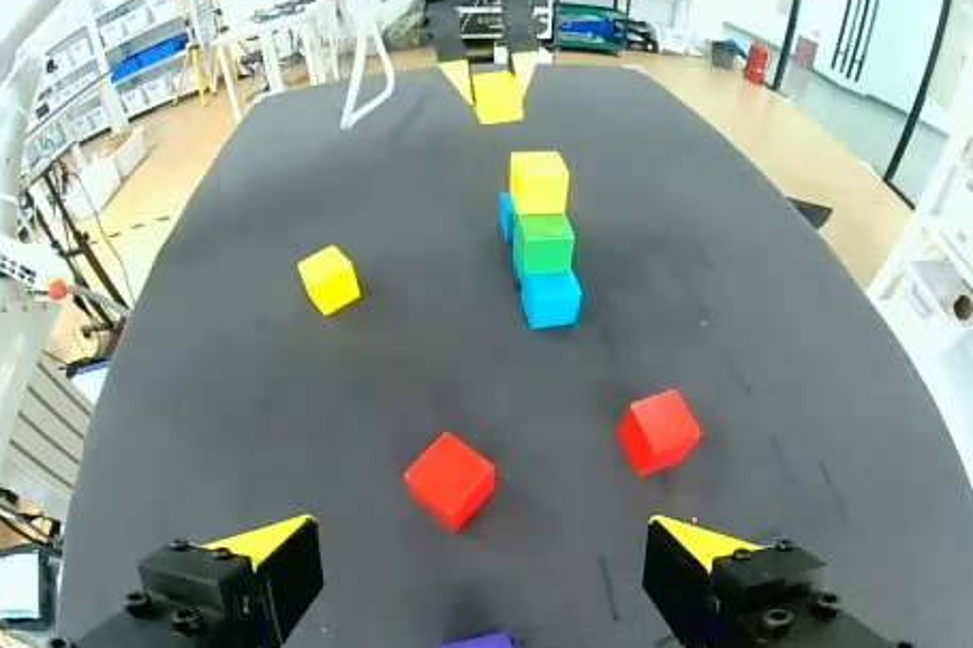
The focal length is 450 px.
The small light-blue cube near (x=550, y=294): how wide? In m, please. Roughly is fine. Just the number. 0.04
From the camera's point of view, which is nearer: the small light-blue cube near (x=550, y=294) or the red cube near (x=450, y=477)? red cube
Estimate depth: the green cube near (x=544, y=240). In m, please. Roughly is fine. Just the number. 0.26
